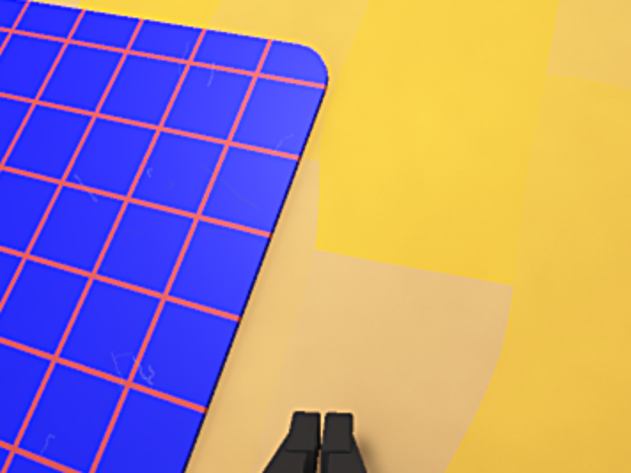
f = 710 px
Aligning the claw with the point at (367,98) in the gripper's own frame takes 0.4 inches right and 3.0 inches up.
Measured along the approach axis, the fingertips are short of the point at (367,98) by 2.4 inches.
